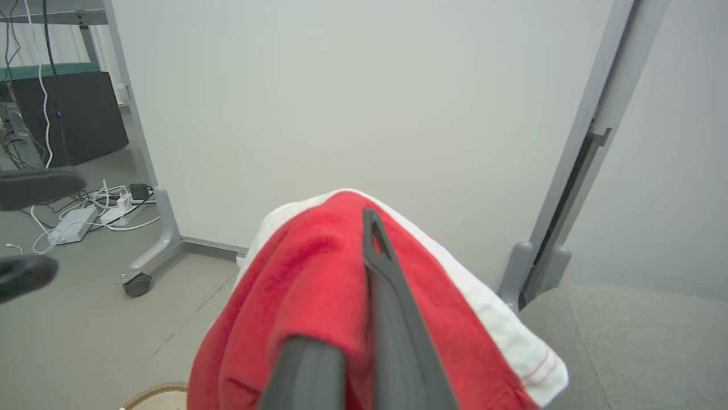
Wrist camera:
est. distance the dark cabinet located at (x=67, y=114) to the spot at pixel (x=475, y=46): 2.015 m
the spot at pixel (x=56, y=63) ↔ the spot at pixel (x=82, y=259) distance: 1.207 m
